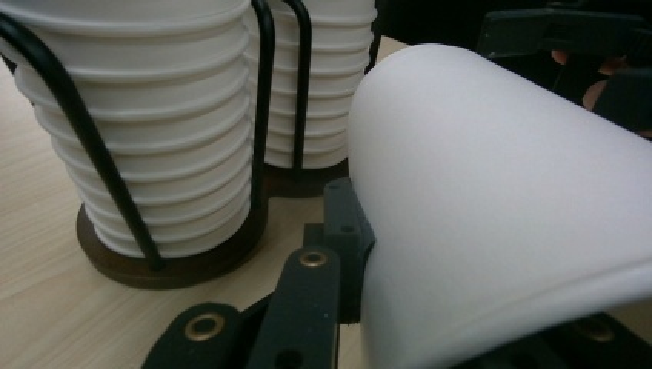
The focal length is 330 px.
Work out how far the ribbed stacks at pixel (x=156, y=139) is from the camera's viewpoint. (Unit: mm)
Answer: Roughly 126 mm from the viewpoint.
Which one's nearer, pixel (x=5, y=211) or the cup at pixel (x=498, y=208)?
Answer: The nearer one is the cup at pixel (x=498, y=208).
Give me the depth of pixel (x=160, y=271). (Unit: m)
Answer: 0.171 m from the camera.
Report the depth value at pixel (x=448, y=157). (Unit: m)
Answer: Roughly 0.072 m from the viewpoint.
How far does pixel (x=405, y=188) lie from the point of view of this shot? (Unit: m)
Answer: Close to 0.077 m.
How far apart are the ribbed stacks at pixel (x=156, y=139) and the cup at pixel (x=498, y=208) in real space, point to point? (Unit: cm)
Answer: My estimate is 11.9 cm.
